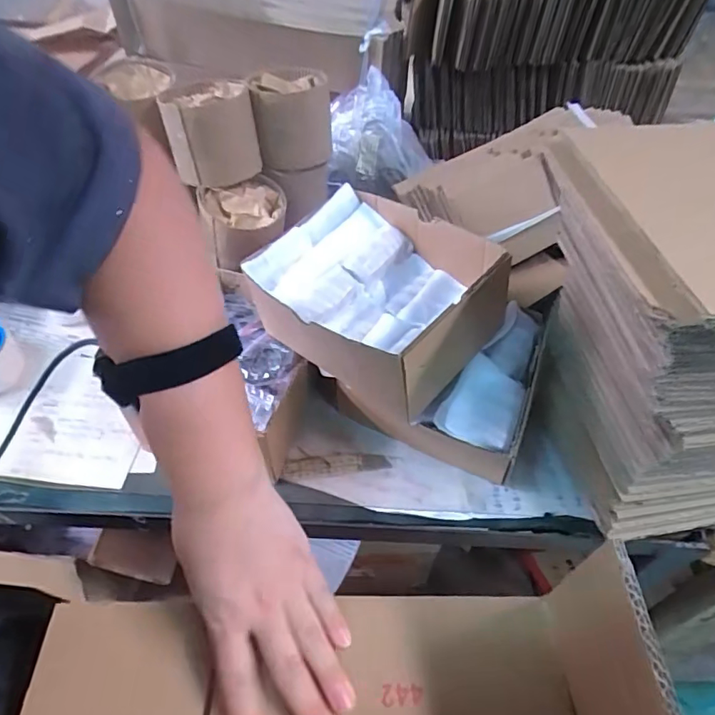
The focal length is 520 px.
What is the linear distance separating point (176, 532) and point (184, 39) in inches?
27.90

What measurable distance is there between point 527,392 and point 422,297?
0.434 feet

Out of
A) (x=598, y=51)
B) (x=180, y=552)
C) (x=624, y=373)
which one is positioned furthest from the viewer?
(x=598, y=51)

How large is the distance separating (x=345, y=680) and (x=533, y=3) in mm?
762

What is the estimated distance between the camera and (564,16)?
678 millimetres

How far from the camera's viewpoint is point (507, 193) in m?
0.603

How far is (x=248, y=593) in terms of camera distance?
31.8 centimetres

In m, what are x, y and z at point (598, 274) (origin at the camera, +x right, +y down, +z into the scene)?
(0.196, -0.068, 0.427)

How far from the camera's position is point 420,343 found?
1.292ft

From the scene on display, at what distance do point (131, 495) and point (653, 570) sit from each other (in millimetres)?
536

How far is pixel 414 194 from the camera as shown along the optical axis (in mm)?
602

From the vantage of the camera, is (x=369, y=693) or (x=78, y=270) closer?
(x=78, y=270)

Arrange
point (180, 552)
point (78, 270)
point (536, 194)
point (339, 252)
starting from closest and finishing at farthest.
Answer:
point (78, 270) < point (180, 552) < point (339, 252) < point (536, 194)

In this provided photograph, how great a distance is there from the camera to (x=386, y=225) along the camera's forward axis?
20.84 inches

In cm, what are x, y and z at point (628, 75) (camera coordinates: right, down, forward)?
(38.0, -39.6, 73.7)

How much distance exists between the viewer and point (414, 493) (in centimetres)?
52.4

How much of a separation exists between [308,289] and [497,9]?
0.457 metres

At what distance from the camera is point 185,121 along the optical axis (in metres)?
0.533

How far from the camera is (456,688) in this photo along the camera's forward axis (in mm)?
327

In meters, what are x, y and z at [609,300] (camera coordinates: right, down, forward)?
(0.203, -0.046, 0.423)

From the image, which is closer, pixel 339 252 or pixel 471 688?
pixel 471 688

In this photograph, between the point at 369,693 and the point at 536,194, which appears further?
the point at 536,194

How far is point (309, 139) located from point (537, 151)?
0.249m
